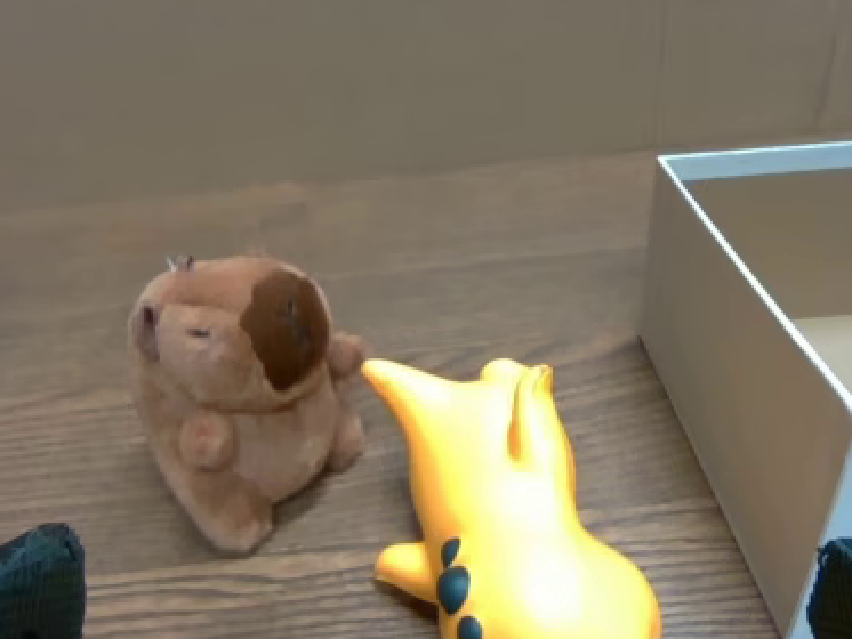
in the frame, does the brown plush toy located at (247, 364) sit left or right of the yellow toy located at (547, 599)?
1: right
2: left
2

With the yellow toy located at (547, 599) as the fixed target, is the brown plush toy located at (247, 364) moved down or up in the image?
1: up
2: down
2

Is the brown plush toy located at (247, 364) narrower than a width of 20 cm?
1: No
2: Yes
2

